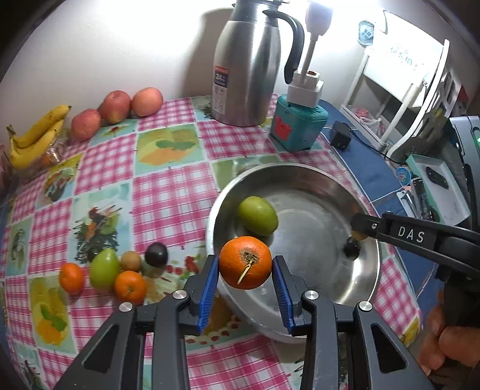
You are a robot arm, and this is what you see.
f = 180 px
(1) Give me the width of the green fruit located at 255,213, please. (Unit: m) A rough figure will do. Reply in plain English.
Solution: About 0.05 m.
(2) Compare the depth of the steel bowl located at 315,209 and the orange located at 242,252; which is closer to the camera? Reply in plain English.
Solution: Looks like the orange.
(3) How far is the green fruit located at 255,213 from where the picture was taken? (Unit: m) A rough figure will do. Reply in plain English.
Solution: I'd estimate 0.21 m.
